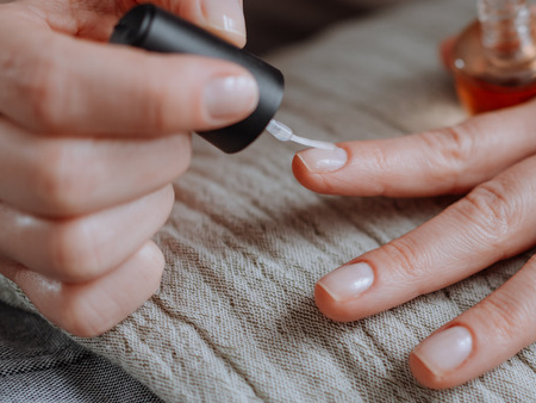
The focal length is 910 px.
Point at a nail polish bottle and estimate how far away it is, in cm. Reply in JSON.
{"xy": [504, 54], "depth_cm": 25.4}
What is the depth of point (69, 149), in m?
0.161
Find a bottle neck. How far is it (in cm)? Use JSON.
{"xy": [505, 24], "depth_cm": 24.9}
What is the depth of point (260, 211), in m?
0.222
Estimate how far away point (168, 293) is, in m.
0.202
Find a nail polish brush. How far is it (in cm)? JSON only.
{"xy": [209, 44], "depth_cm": 17.4}
